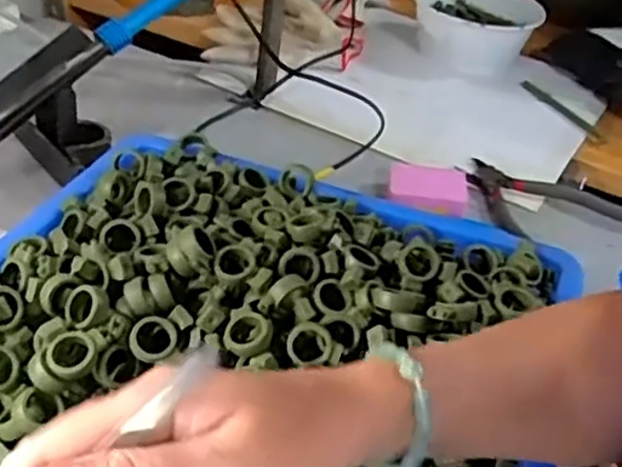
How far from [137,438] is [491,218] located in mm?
527

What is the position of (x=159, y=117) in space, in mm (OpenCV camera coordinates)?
(-182, -140, 874)

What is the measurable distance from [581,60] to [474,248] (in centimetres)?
51.3

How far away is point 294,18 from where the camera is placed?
38.21 inches

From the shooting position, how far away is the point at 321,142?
0.817 metres

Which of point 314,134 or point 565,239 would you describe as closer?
point 565,239

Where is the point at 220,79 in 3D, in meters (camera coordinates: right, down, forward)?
(-0.109, -0.185, 0.873)

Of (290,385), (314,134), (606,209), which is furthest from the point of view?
(314,134)

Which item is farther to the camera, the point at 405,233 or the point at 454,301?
the point at 405,233

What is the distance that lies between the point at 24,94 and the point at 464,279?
419 mm

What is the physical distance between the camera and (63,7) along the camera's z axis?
107.4 cm

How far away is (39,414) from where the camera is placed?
402 mm

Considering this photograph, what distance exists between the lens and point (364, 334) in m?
0.428

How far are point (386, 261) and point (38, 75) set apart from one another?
372mm

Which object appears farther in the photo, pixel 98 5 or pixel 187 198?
pixel 98 5

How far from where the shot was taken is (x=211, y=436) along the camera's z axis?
0.242m

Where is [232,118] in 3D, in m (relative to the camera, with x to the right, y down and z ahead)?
(-0.090, -0.131, 0.826)

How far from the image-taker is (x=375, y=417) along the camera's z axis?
0.280m

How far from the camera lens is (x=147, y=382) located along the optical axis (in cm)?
25.3

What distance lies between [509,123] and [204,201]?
18.71 inches

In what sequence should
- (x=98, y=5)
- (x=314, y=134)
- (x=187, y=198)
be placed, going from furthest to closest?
1. (x=98, y=5)
2. (x=314, y=134)
3. (x=187, y=198)

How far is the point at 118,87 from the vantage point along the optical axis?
2.895 feet

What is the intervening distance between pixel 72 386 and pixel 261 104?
496mm
